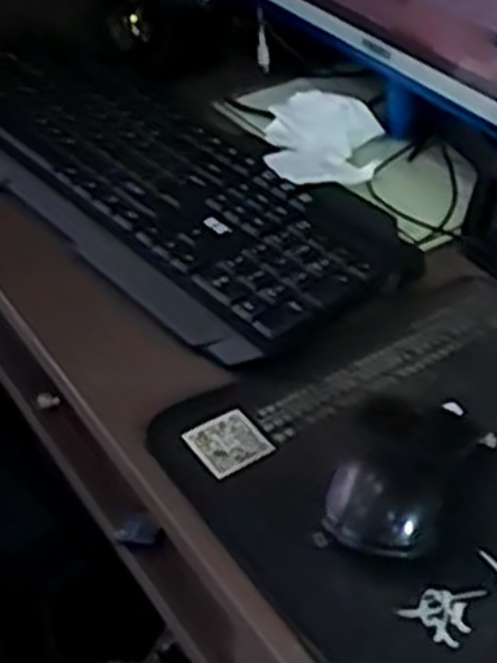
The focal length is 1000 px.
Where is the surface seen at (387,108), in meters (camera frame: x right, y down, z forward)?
(0.107, -0.172, 0.761)

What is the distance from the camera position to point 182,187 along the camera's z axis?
0.681 m

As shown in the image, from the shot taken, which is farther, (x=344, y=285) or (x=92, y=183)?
(x=92, y=183)

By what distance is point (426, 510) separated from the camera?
471mm

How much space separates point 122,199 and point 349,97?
22.1 centimetres

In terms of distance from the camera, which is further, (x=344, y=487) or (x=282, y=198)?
(x=282, y=198)

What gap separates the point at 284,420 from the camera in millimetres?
538

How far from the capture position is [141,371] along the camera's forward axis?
58.4 centimetres

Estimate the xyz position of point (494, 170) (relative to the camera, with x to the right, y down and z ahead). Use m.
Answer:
(0.155, -0.101, 0.620)

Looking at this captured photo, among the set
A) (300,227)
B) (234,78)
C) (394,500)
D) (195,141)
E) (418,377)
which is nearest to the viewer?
(394,500)

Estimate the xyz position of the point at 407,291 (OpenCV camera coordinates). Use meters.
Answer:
(0.097, -0.025, 0.609)

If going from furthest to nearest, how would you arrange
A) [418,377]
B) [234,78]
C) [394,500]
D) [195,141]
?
[234,78] → [195,141] → [418,377] → [394,500]

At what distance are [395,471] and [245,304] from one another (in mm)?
157

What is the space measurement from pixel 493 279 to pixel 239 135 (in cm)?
22.7

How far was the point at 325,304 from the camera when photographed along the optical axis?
587 millimetres

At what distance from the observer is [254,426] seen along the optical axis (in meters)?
0.536

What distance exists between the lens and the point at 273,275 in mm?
602

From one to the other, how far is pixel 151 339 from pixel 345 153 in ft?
0.756

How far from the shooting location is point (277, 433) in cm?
53.6

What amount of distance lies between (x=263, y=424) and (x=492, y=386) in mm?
132

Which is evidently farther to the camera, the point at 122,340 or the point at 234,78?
the point at 234,78

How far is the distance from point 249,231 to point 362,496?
225 millimetres

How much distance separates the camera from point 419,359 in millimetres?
578
